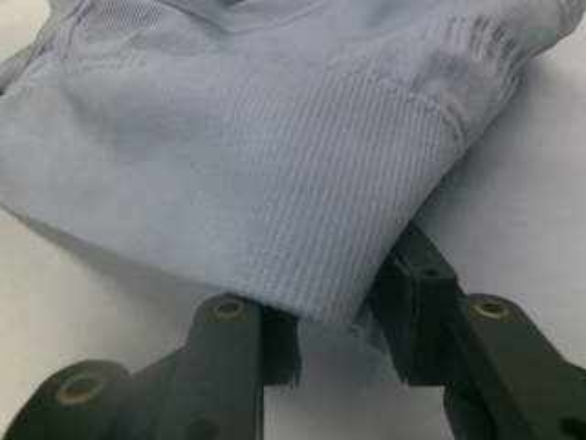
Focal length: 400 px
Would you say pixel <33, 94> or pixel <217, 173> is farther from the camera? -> Pixel <33, 94>
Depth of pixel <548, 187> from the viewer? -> About 5.4 inches
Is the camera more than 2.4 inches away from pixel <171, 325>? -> Yes
